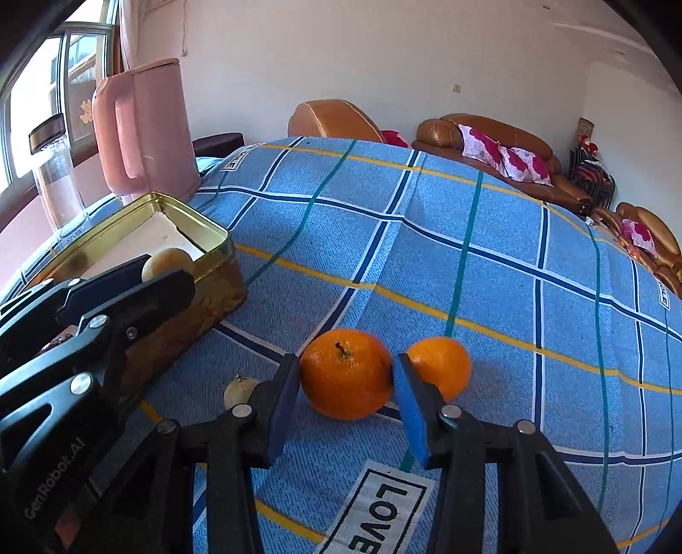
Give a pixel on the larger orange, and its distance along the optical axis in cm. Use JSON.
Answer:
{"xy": [346, 373], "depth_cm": 11.1}

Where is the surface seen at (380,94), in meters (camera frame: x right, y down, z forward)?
(0.334, -1.802, 1.855)

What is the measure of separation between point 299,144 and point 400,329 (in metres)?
0.270

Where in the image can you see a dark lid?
[47,134]

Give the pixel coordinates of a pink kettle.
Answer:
(142, 128)

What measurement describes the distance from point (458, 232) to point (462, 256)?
1.04 inches

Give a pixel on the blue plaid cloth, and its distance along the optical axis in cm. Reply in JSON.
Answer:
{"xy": [490, 272], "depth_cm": 19.8}

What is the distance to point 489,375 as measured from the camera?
0.143 m

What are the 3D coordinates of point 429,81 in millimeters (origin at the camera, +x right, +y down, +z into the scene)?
(808, -2011, 1783)

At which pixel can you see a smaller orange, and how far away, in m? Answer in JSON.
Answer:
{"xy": [441, 365], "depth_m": 0.120}

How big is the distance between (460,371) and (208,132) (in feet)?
8.365

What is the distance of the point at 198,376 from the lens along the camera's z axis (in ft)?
0.455

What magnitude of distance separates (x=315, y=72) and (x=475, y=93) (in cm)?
163.9

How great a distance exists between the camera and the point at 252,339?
0.530ft

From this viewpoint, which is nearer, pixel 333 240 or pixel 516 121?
pixel 333 240

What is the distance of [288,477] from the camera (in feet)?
0.333

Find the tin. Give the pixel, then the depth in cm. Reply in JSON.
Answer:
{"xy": [127, 239], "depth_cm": 22.0}

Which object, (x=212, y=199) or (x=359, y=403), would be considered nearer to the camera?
(x=359, y=403)

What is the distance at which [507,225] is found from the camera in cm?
20.8

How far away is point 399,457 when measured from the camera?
111 mm

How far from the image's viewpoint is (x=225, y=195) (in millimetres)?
290

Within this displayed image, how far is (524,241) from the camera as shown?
199 mm

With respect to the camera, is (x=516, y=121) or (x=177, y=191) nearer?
(x=177, y=191)
